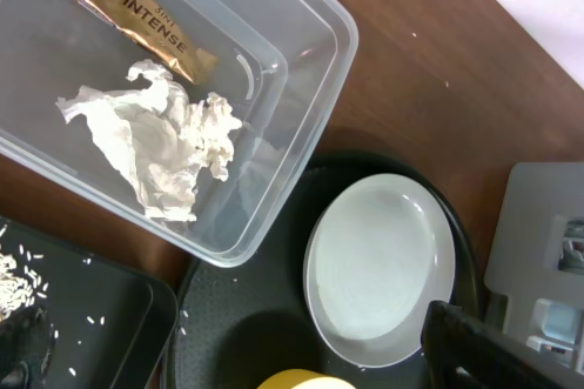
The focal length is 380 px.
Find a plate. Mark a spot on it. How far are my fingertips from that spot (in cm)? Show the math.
Where the fingertips would meet: at (237, 324), depth ≈ 9.5 cm
Plate: at (378, 254), depth ≈ 38.9 cm
Ahead = object depth − fingertip depth = 38.9 − 9.5 = 29.4 cm
Right of the fingertips ≈ 14.2 cm
Down from the fingertips ≈ 3.3 cm
Total distance = √(ahead² + right² + down²) = √(29.4² + 14.2² + 3.3²) = 32.8 cm
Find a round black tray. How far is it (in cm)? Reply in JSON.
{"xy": [246, 336], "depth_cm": 33.0}
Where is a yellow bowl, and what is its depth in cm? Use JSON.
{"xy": [288, 381], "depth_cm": 31.3}
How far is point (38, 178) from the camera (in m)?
0.268
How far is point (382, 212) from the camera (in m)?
0.391
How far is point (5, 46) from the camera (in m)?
0.258
